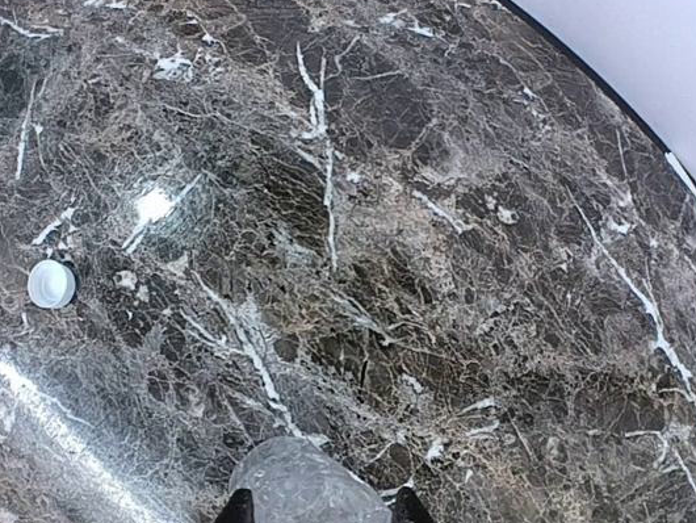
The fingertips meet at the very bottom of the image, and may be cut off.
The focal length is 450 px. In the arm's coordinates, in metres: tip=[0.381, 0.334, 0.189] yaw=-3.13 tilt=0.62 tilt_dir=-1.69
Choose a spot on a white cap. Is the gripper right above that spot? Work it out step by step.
White cap: at (51, 284)
Spot straight below the gripper: (297, 412)
Error right in the image ≈ -0.159 m
Error up in the image ≈ 0.076 m
Image right, in the arm's axes = (cos(yaw), sin(yaw)) = (cos(-3.13), sin(-3.13)) = (-1.000, -0.012)
Image up, in the arm's axes = (-sin(yaw), cos(yaw)) = (0.012, -1.000)
Move = error right × image right + error up × image up = -0.159 × (-1.000, -0.012) + 0.076 × (0.012, -1.000) = (0.160, -0.074) m
Target = tip + move = (0.381, 0.334) + (0.160, -0.074) = (0.541, 0.260) m
Length of the move = √(0.160² + (-0.074)²) = 0.176 m
Lined up (within 0.02 m)? 0.176 ≥ 0.02, so no
